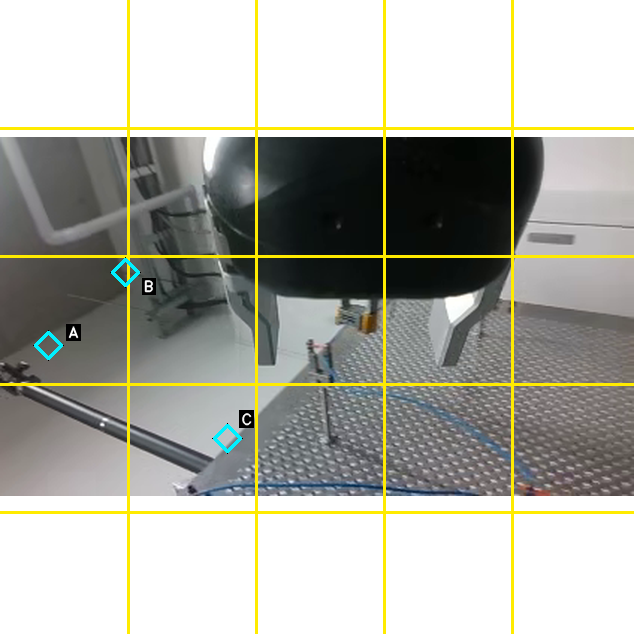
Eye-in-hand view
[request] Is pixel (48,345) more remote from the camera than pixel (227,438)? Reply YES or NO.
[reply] YES
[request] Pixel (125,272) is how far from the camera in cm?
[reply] 280.9 centimetres
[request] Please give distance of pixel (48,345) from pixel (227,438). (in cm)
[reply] 135.6 centimetres
